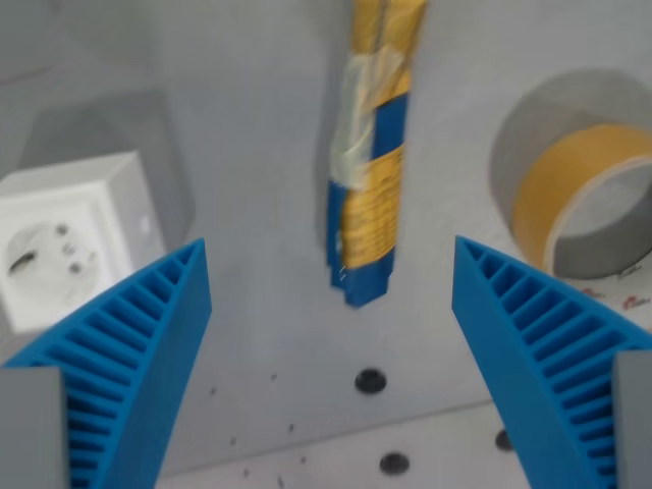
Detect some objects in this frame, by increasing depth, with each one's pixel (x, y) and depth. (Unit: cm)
yellow tape roll: [578, 164], 27.0 cm
white power socket: [69, 232], 28.1 cm

